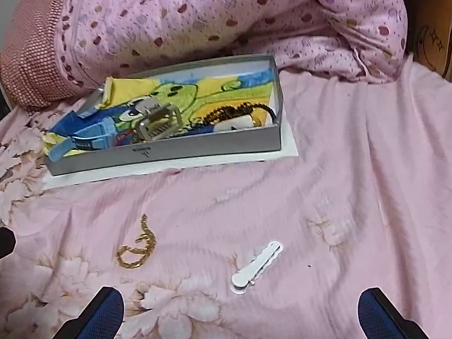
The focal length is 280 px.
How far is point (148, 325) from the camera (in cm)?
19.3
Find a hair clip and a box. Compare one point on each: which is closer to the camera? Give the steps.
Hair clip: at (257, 266), depth ≈ 21.7 cm
Box: at (163, 156), depth ≈ 33.2 cm
Comparison: 21.7 < 33.2
Closer: hair clip
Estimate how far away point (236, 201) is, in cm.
27.0
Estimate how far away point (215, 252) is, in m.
0.23
